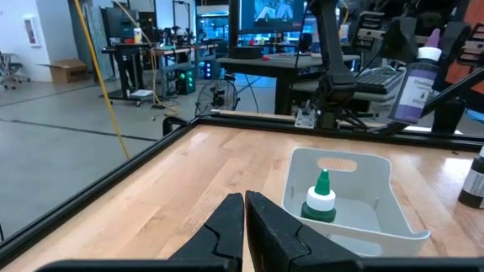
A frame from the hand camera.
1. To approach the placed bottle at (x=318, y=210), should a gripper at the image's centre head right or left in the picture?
right
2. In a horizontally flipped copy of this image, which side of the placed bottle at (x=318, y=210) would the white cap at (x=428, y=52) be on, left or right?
left
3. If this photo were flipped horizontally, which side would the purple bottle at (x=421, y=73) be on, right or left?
left
